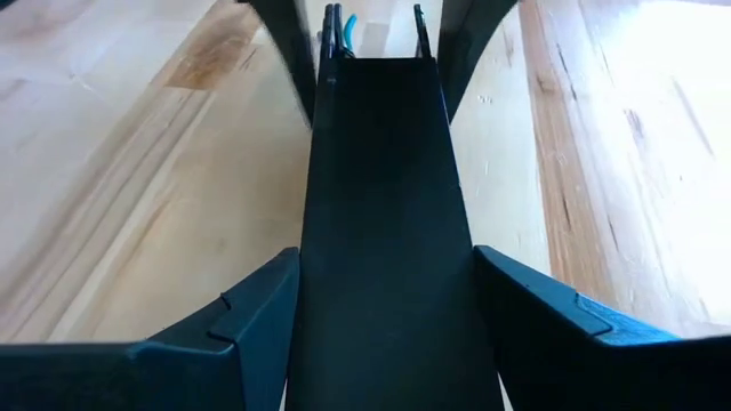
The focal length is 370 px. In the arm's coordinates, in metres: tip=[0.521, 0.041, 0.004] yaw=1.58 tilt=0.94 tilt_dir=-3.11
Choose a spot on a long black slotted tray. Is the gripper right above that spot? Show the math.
Long black slotted tray: pixel (383, 228)
Where the gripper would land: (399, 267)
Gap right in the image ≈ -0.005 m
Gap up in the image ≈ 0.006 m
Image right, in the arm's axes = (cos(yaw), sin(yaw)) = (cos(1.58), sin(1.58)) = (-0.009, 1.000)
Image up, in the arm's axes = (-sin(yaw), cos(yaw)) = (-1.000, -0.009)
Move = gap right * image right + gap up * image up = -0.005 * (-0.009, 1.000) + 0.006 * (-1.000, -0.009) = (-0.006, -0.005) m
Target = tip + move = (0.521, 0.041) + (-0.006, -0.005) = (0.515, 0.036) m
Length of the move = sqrt((-0.006)^2 + (-0.005)^2) = 0.008 m
Lined up (within 0.02 m)? 0.008 < 0.02, so yes
